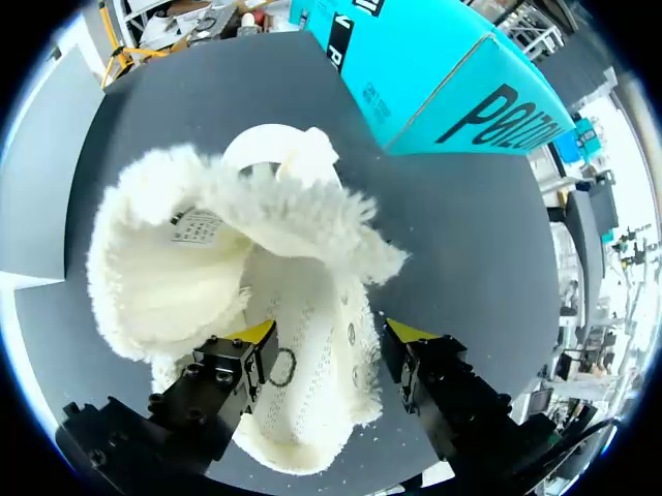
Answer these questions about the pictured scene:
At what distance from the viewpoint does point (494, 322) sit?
20.4 cm

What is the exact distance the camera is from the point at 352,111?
0.661ft

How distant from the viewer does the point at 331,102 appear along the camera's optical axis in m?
0.198

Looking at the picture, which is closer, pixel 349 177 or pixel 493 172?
pixel 349 177

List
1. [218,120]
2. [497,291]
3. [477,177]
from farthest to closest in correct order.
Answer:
[477,177]
[497,291]
[218,120]

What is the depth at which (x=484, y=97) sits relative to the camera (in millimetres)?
111

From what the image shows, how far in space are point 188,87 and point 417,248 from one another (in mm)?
316

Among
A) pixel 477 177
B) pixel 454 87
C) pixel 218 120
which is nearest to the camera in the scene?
pixel 454 87

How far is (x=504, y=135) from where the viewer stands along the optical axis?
18.9cm

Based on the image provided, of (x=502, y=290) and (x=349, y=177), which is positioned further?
(x=502, y=290)

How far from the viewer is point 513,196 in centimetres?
25.1

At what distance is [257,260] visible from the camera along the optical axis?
149 mm

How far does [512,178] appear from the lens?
10.23 inches

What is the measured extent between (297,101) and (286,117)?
2.7 cm

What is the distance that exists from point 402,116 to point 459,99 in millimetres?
51

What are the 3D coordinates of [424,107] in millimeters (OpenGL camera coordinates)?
(68, 102, -127)

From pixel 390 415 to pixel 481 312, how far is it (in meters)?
0.151

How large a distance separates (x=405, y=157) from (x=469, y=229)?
107 mm

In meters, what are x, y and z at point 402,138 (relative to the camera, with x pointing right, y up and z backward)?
(0.063, 0.095, -0.172)

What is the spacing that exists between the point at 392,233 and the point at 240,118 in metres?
0.183

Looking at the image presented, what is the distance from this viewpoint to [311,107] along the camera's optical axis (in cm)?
19.2

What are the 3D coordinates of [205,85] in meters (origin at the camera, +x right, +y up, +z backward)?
(-0.149, 0.188, -0.171)
